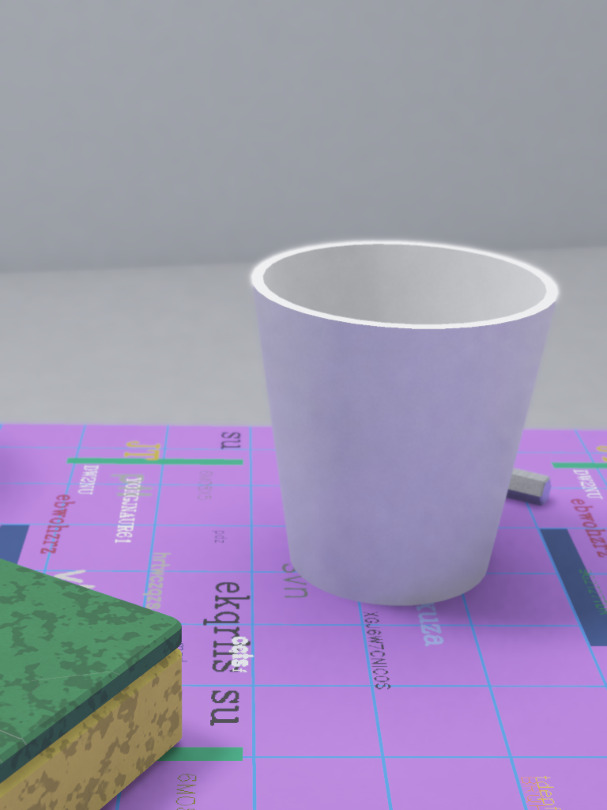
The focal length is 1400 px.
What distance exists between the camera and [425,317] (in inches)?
15.89

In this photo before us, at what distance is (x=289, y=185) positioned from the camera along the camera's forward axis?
10.104ft

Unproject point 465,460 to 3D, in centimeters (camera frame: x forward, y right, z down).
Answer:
(35.1, 4.1, 1.4)

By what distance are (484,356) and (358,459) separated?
0.041 m

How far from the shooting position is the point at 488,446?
1.160 ft

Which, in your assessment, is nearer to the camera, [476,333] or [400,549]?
[476,333]

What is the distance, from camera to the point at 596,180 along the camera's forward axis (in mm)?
3268

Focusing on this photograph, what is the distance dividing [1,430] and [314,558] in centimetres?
14.8

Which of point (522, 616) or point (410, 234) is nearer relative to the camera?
point (522, 616)

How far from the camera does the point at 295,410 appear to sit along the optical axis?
35.5cm

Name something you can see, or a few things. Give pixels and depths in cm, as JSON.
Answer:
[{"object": "cup", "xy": [397, 408], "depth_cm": 34.0}]

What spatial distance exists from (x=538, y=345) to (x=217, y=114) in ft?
8.886

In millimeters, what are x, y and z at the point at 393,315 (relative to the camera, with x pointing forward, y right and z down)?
(405, 26, -26)

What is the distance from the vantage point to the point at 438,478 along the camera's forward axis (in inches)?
13.83

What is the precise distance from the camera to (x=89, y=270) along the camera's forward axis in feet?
9.941

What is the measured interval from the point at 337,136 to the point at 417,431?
9.151 feet

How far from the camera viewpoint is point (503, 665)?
0.344 meters

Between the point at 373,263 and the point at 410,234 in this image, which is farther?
the point at 410,234
